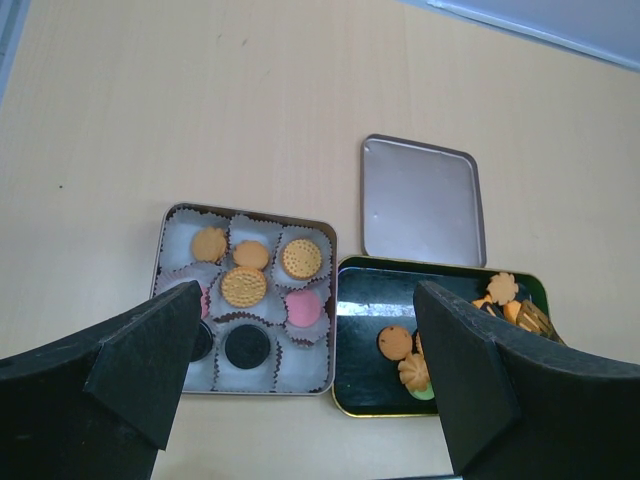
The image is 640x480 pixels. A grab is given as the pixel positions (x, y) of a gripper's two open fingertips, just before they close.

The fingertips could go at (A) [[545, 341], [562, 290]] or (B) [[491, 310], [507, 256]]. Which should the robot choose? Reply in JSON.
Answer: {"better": "B", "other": "off_balance"}

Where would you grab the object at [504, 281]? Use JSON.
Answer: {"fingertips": [[494, 302], [503, 263]]}

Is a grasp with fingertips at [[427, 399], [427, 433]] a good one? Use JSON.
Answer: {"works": false, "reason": "off_balance"}

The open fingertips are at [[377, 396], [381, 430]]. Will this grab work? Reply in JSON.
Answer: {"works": true}

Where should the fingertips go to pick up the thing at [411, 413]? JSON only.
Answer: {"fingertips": [[378, 427], [381, 400]]}

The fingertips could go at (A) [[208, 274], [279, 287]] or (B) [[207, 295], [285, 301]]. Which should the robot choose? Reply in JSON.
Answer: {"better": "A", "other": "misses"}

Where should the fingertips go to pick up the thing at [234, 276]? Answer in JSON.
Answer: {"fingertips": [[204, 275], [282, 280]]}

